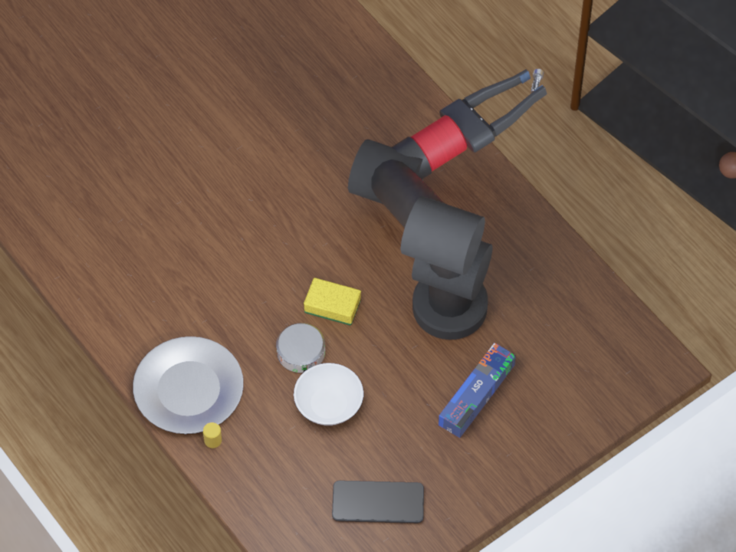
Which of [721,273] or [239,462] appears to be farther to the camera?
[721,273]

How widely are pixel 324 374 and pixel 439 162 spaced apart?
438 mm

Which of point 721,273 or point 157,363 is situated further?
point 721,273

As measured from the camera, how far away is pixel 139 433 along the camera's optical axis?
4869 mm

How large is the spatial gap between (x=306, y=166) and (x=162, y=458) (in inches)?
31.21

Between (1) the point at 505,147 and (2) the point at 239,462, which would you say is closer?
(2) the point at 239,462

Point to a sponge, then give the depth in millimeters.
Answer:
(332, 301), 4194 millimeters

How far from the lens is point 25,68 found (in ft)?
14.766

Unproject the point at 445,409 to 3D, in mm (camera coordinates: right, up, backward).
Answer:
(132, -228, -4079)

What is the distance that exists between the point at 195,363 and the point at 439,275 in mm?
466

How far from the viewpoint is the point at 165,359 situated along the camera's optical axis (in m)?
4.162

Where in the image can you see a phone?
(378, 501)

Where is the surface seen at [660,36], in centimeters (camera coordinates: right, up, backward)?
(61.8, 50.6, -503.4)

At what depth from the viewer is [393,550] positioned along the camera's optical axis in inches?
156.81

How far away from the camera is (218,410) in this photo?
4.108 metres

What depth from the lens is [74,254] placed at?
4287 millimetres

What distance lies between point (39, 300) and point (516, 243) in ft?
3.993

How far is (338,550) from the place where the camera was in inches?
156.79

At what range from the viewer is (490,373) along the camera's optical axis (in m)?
4.115
